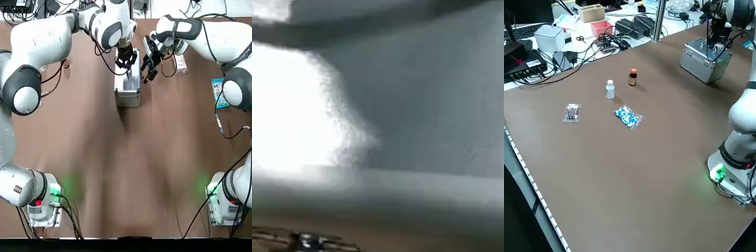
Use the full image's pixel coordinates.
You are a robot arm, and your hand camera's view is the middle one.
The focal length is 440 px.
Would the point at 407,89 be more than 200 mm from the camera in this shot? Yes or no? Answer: No.
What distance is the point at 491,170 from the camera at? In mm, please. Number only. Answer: 109
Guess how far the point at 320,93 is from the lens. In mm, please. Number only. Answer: 128
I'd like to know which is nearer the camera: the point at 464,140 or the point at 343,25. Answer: point at 464,140
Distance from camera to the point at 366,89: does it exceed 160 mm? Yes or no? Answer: No.
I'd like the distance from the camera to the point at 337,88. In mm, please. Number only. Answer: 128
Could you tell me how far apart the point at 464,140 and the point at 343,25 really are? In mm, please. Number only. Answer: 54
